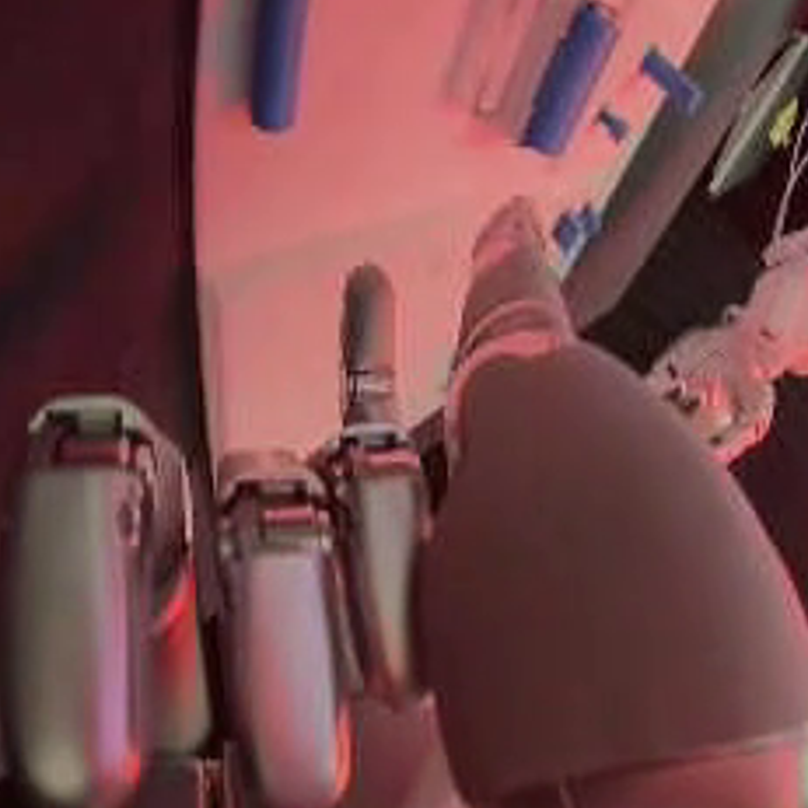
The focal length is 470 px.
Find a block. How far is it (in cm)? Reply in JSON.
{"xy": [561, 75], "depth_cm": 19.0}
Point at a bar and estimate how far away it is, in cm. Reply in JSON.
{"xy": [281, 12], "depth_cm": 9.8}
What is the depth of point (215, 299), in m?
0.162
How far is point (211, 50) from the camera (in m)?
0.105
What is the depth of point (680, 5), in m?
0.267
